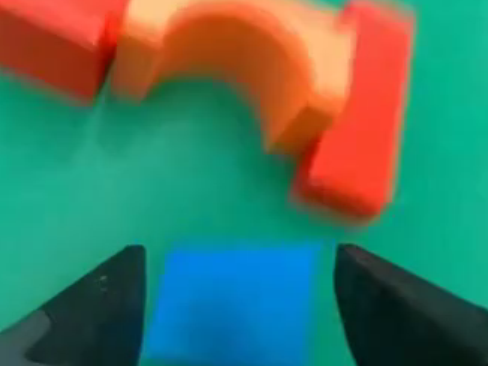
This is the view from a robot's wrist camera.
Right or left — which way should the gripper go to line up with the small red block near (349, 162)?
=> Right
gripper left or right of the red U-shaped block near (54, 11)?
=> Right
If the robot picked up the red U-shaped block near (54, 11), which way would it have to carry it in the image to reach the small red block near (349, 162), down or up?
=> Down
